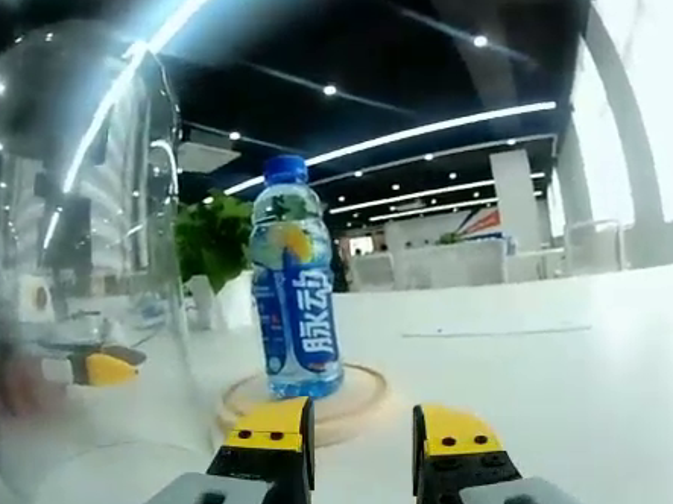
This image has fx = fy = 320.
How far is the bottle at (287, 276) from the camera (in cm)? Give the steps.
Real size ≈ 6.5 cm
Edges: (253, 280), (332, 273)
Size in the image = sqrt((332 - 253)^2 + (280 - 273)^2) = 79 px
Distance = focal length * real size / size in the image = 320 * 6.5 / 79 = 26.3 cm
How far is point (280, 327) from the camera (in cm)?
24.5
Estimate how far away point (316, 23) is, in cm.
222.2
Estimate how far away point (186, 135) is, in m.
3.275
